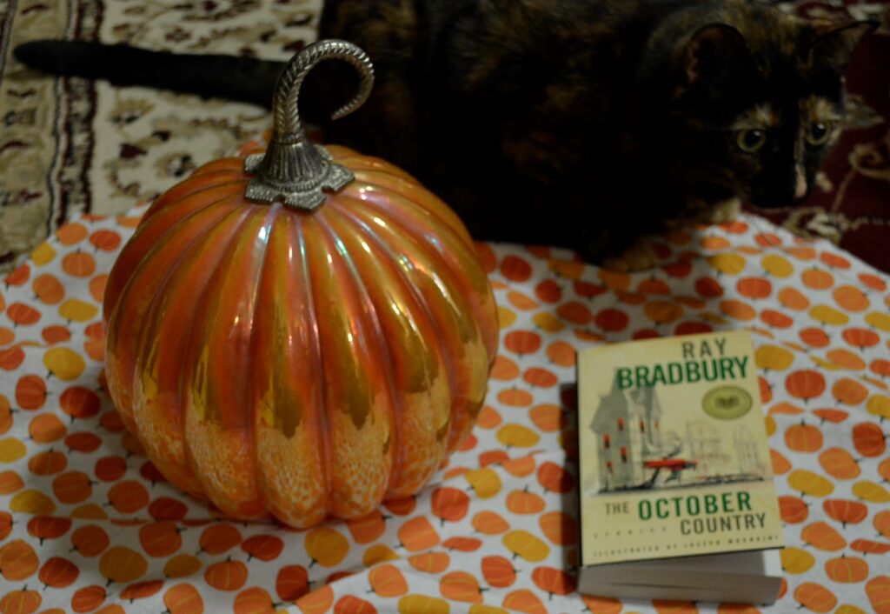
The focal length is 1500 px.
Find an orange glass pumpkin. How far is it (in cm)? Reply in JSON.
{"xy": [299, 326], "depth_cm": 88.1}
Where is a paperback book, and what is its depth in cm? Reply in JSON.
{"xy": [676, 473], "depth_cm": 101.0}
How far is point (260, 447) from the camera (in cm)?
89.9
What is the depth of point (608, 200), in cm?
120.7
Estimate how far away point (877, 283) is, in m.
1.179
